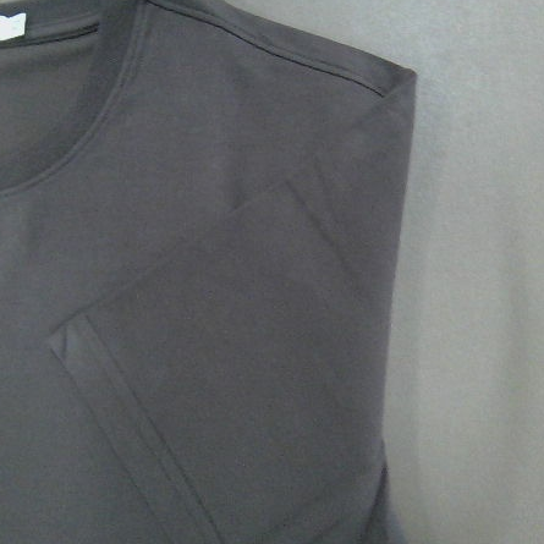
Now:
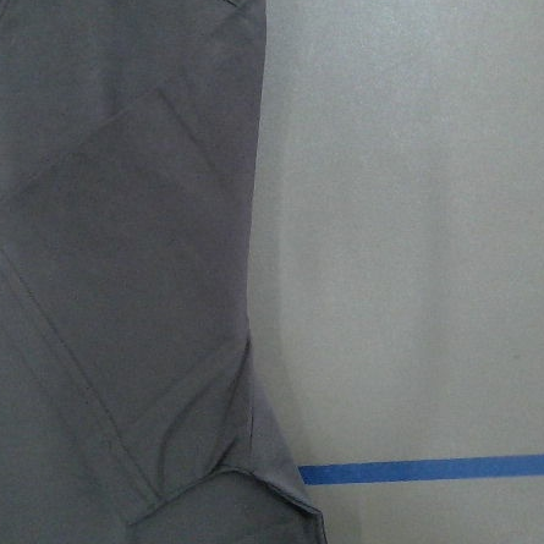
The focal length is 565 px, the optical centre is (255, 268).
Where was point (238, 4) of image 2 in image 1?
[385, 94]
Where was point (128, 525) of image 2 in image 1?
out of view
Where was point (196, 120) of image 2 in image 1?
[328, 217]
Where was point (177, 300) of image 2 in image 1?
[303, 417]
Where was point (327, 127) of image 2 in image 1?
[477, 231]
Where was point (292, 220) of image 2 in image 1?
[436, 333]
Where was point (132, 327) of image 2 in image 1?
[252, 445]
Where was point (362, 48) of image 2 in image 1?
[519, 144]
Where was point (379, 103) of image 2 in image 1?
[539, 206]
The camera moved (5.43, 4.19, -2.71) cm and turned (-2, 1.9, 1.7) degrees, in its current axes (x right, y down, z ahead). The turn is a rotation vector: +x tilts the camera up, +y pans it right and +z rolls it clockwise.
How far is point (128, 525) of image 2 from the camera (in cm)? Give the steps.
Same point in image 1: out of view, so can't triangulate
Estimated depth ≈ 28.4 cm
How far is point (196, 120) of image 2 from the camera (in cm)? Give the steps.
Same point in image 1: (328, 217)
Lens distortion: small
With the camera's turn undone = (328, 217) rotated by (2, -1.9, -1.7) degrees = (307, 195)
Parallax in x = 307 − 196 = 111 px
Pixels from centre = 307 − 255 = 52 px
Depth = (focal length × move right − pixels from centre × move ahead) / parallax = (565 × 5.43 − 52 × (-2.71)) / 111 = (3067.95 − (-140.92)) / 111 = 3208.87 / 111 = 28.9 cm
